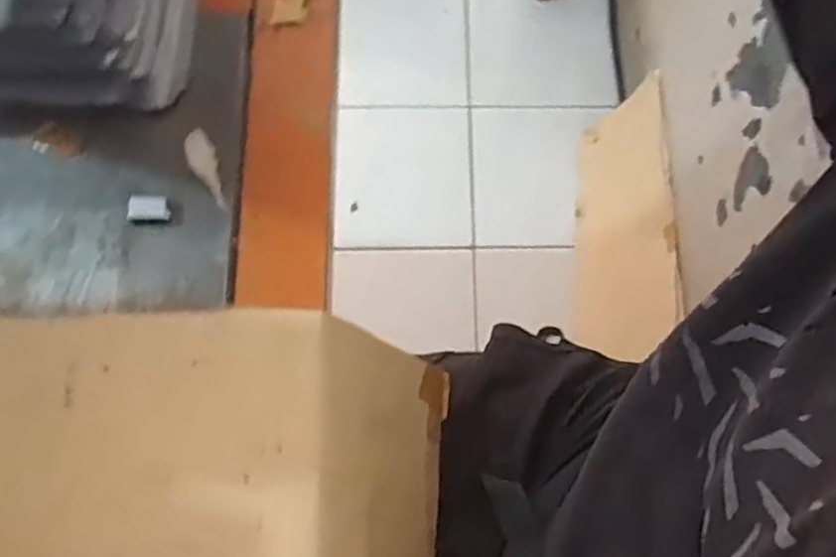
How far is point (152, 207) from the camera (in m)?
0.398
